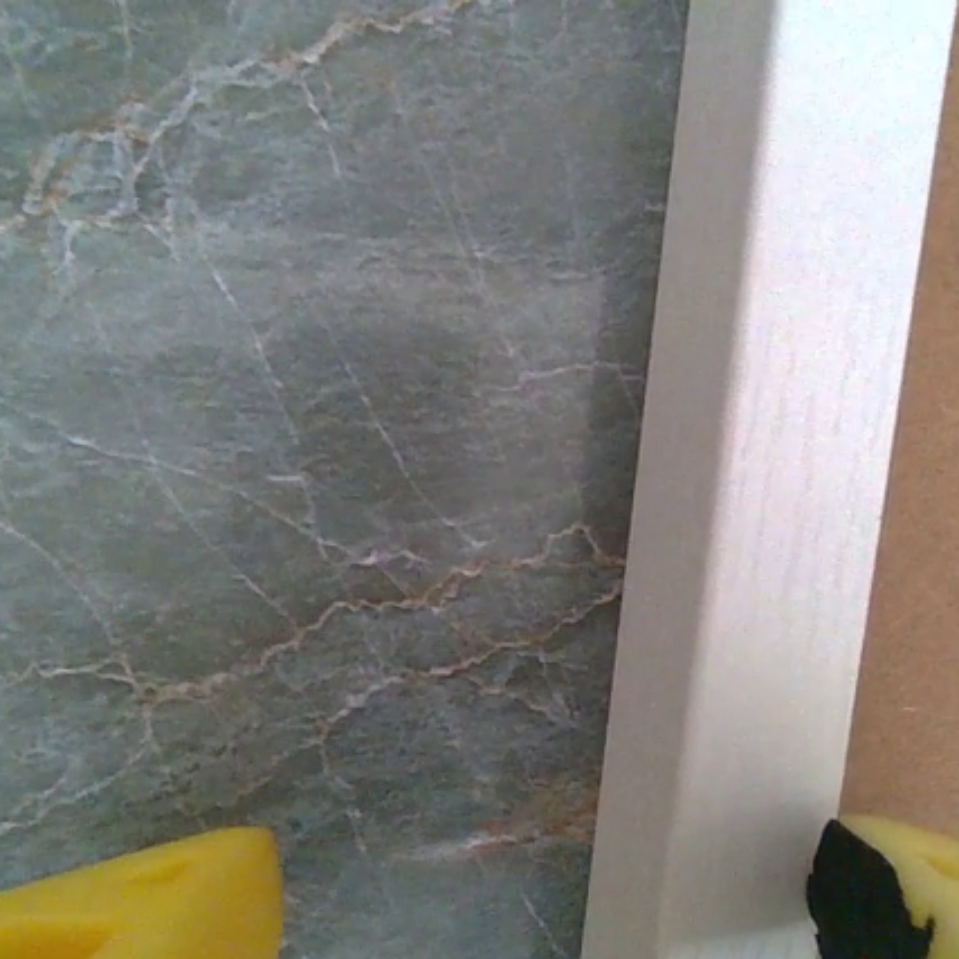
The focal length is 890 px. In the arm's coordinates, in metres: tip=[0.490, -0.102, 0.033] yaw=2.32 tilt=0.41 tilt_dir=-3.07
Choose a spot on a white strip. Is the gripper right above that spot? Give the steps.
White strip: pixel (809, 113)
Going straight down, the gripper lands at: (515, 799)
Error right in the image ≈ 0.027 m
Error up in the image ≈ 0.076 m
Image right, in the arm's axes = (cos(yaw), sin(yaw)) = (cos(2.32), sin(2.32)) = (-0.681, 0.732)
Image up, in the arm's axes = (-sin(yaw), cos(yaw)) = (-0.732, -0.681)
Move = error right * image right + error up * image up = 0.027 * (-0.681, 0.732) + 0.076 * (-0.732, -0.681) = (-0.074, -0.032) m
Goal = tip + move = (0.490, -0.102) + (-0.074, -0.032) = (0.416, -0.134) m
Length of the move = sqrt((-0.074)^2 + (-0.032)^2) = 0.081 m
Lined up (within 0.02 m)? 0.081 >= 0.02, so no
